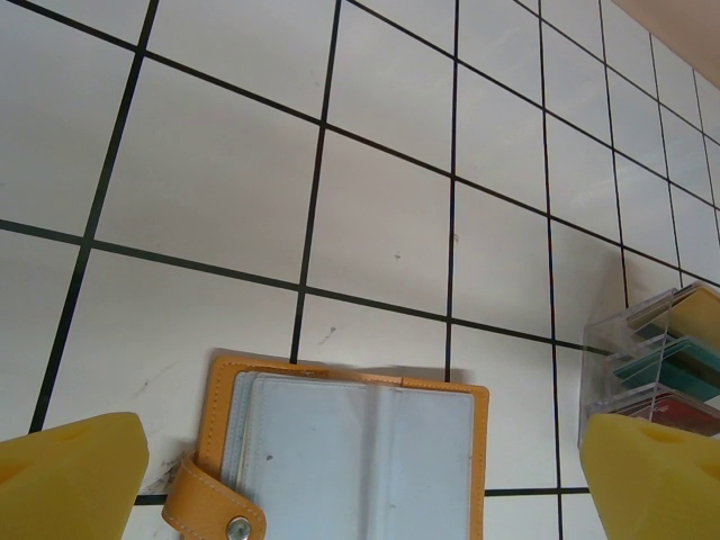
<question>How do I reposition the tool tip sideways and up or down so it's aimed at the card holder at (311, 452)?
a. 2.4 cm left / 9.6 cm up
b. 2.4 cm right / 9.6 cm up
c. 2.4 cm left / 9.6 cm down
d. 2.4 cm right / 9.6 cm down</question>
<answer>c</answer>
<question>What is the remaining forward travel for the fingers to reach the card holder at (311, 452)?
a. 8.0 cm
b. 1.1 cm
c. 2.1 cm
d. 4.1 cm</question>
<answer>a</answer>
